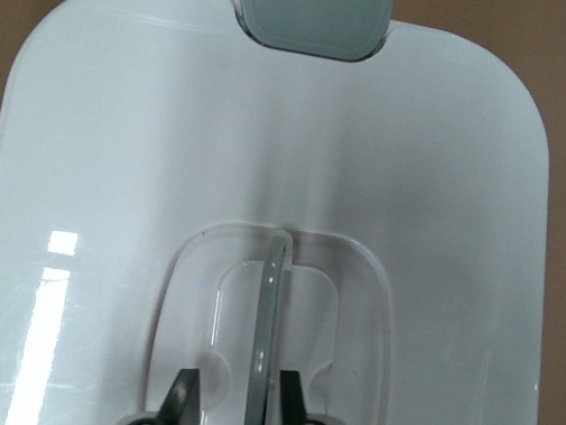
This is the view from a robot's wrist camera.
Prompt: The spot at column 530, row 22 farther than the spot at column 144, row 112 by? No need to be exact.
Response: 19 cm

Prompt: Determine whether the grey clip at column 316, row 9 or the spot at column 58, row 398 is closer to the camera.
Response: the spot at column 58, row 398

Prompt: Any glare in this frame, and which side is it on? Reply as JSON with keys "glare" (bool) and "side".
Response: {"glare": true, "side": "left"}

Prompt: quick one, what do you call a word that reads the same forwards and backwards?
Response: A word that reads the same both ways is called a palindrome.

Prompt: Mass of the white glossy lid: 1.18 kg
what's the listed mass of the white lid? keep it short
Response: 1.18 kg

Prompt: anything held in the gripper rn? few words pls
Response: Unclear, grey-green strip between the fingers

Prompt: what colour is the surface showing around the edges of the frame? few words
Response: Plain brown

